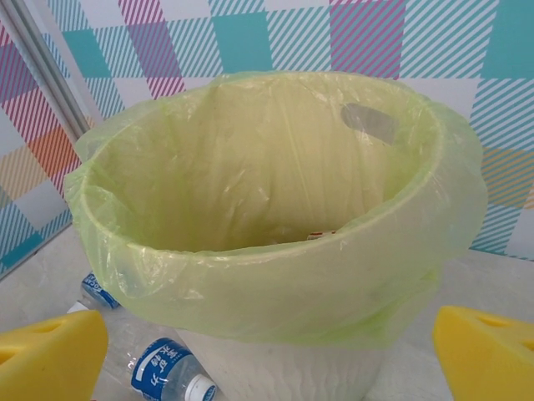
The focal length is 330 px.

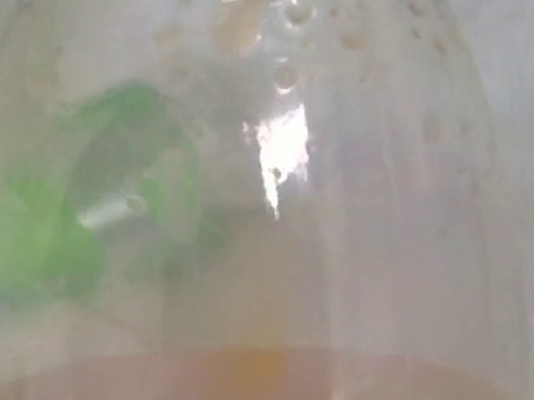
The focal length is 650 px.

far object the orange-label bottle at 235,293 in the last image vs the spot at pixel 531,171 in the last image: the spot at pixel 531,171 in the last image
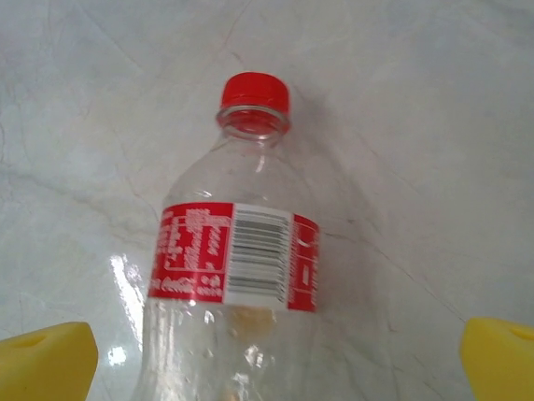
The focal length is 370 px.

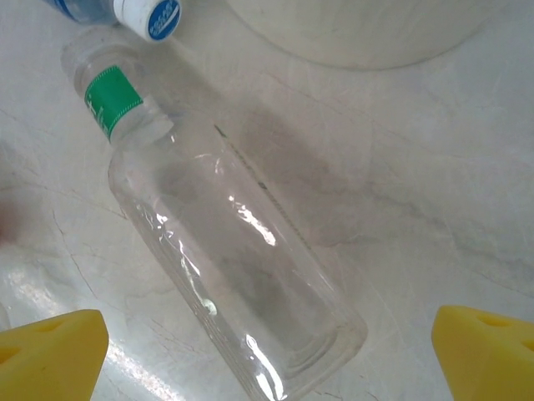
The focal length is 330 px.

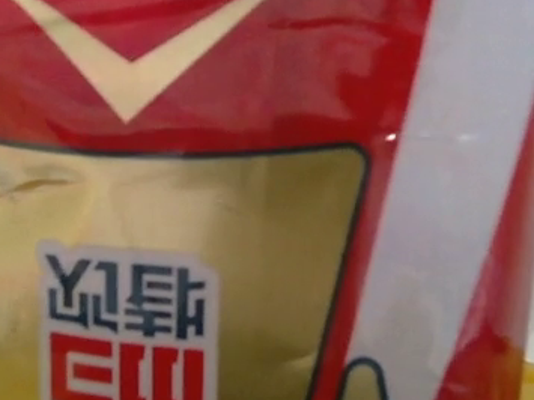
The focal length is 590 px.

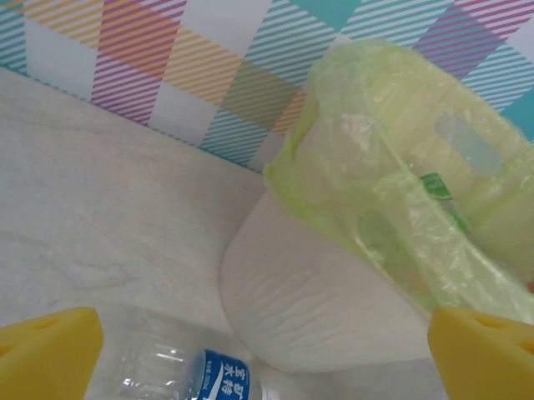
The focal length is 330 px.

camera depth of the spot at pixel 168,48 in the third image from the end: 0.212 metres
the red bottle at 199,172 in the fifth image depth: 0.054 metres
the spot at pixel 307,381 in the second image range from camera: 0.062 metres
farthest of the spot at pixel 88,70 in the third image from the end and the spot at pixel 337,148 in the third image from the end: the spot at pixel 337,148 in the third image from the end
